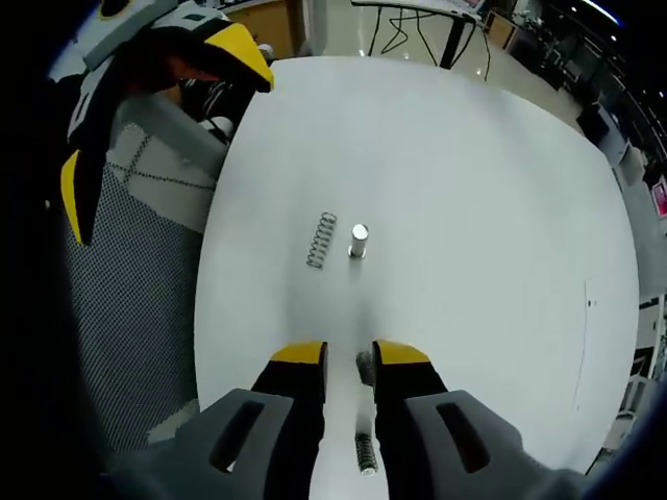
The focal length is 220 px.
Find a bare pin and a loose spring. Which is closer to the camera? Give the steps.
Bare pin: at (359, 240), depth ≈ 15.4 cm
Loose spring: at (323, 238), depth ≈ 21.5 cm
Compare the depths: 15.4 < 21.5
Closer: bare pin
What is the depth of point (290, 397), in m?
0.06
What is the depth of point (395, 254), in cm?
21.0
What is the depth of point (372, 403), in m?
0.17
